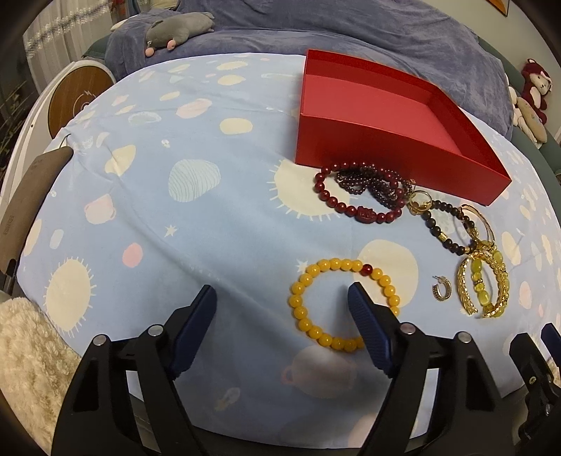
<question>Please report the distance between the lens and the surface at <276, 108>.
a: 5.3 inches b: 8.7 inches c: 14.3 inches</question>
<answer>b</answer>
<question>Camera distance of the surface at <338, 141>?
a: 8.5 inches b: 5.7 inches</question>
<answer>b</answer>
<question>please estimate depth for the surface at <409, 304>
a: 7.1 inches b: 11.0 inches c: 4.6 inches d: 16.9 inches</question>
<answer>c</answer>
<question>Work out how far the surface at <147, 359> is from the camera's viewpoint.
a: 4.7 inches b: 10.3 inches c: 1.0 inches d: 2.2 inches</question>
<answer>d</answer>
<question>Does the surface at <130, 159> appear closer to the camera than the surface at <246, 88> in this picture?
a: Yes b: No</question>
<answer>a</answer>
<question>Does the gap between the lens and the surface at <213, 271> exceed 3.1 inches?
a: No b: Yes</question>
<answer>b</answer>
